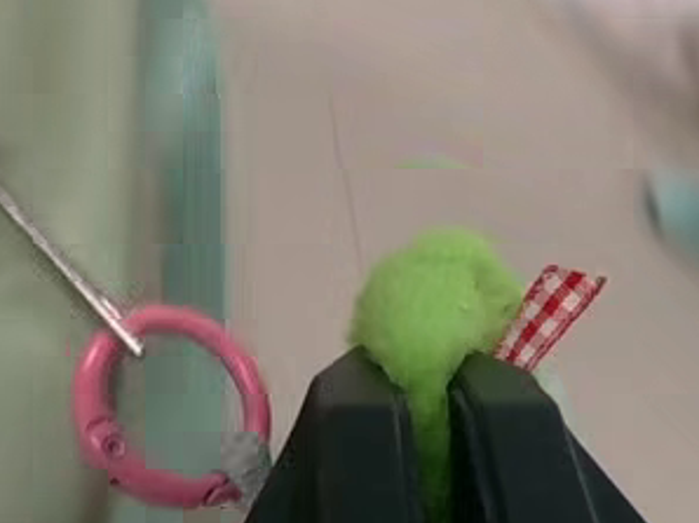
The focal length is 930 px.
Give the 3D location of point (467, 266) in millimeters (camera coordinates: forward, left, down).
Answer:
(89, -11, 0)

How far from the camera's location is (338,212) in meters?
0.354

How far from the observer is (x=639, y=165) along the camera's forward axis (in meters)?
0.523

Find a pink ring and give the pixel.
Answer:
(170,404)

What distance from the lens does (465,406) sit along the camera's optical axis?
8.0 centimetres

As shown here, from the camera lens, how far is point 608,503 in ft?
0.231

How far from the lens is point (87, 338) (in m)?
0.109

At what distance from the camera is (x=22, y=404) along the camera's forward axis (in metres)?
0.102

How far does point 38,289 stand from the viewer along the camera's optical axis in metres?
0.109

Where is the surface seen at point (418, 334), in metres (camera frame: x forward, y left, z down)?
(0.082, -0.006, 0.006)

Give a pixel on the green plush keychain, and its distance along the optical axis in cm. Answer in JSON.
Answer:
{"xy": [430, 303], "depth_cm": 8.4}

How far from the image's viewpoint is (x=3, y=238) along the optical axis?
109 mm
